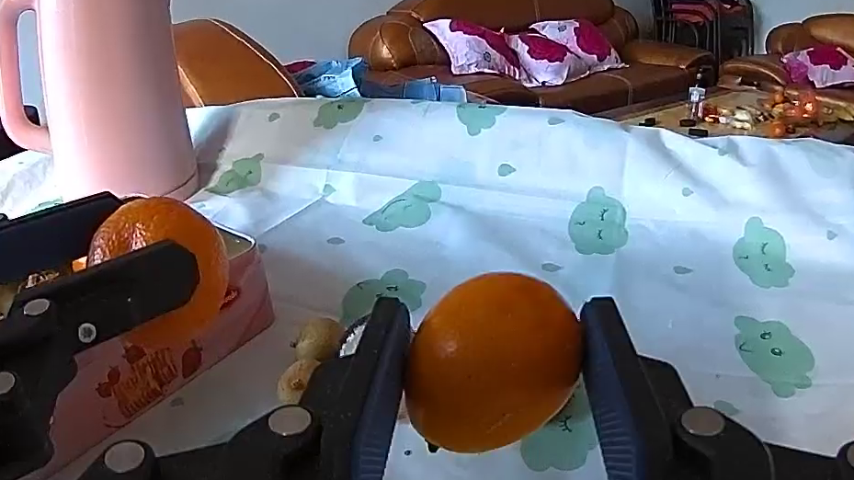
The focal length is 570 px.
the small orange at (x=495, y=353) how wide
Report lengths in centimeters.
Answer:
3.5
